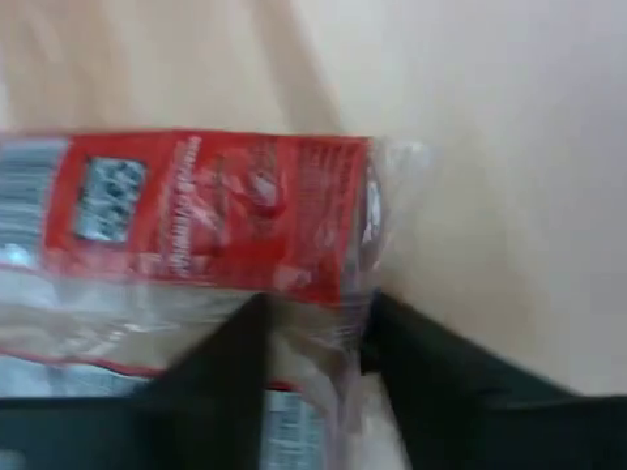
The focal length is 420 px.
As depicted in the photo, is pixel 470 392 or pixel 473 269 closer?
pixel 470 392

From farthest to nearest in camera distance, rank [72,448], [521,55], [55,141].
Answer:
1. [55,141]
2. [521,55]
3. [72,448]

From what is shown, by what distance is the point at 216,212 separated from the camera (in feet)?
0.336

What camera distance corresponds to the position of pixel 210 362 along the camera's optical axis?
0.223 feet

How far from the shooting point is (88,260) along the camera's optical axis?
0.108 meters

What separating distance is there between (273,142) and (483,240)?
52 mm

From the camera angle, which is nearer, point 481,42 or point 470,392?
point 470,392

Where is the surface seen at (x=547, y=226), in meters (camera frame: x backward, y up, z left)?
(-0.091, 0.002, -0.048)

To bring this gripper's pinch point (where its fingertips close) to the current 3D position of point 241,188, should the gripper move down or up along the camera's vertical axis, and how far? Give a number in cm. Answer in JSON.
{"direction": "up", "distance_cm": 3.1}

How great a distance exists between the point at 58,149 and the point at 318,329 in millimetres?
85

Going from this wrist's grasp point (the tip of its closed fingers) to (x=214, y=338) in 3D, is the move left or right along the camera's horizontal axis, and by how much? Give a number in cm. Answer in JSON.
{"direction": "left", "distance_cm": 2.0}

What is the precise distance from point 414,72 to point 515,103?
0.021 meters

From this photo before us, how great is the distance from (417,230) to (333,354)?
0.035 metres

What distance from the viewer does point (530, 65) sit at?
0.087 m

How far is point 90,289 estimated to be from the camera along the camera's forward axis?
0.111 metres

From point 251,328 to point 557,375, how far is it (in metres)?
0.067

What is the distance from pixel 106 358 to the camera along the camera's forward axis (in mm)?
112

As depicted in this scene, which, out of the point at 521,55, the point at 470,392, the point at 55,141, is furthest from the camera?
the point at 55,141

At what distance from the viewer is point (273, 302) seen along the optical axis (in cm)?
10.2

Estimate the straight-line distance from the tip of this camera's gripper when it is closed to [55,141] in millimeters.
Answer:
86

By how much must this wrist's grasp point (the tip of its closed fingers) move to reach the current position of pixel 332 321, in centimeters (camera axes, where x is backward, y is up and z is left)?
(0.9, 0.0, -0.3)

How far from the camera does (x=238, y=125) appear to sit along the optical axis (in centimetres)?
10.3

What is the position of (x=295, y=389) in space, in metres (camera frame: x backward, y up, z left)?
(-0.103, -0.038, 0.005)

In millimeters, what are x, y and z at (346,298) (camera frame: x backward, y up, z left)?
(-100, -15, -8)

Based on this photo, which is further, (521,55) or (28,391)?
(28,391)

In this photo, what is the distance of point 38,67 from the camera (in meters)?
0.112

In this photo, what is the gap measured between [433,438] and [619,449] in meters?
0.040
